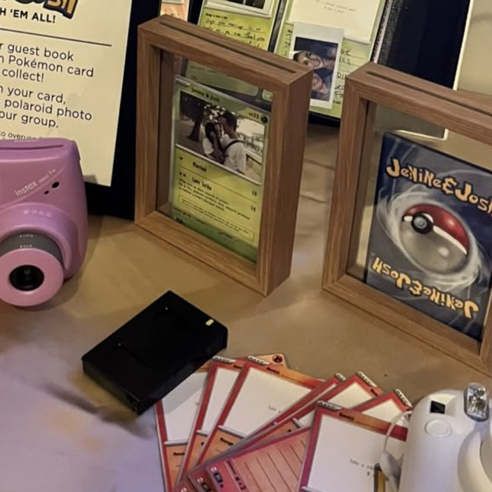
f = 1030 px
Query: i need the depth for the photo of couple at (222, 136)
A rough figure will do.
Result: 0.75 m
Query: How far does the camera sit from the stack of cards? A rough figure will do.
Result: 0.60 m
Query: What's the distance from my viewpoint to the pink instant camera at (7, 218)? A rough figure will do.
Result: 0.69 m
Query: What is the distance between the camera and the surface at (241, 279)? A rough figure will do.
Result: 0.76 m
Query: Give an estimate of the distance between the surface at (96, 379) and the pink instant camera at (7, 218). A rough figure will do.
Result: 0.12 m
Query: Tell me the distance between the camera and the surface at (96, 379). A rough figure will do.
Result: 0.67 m
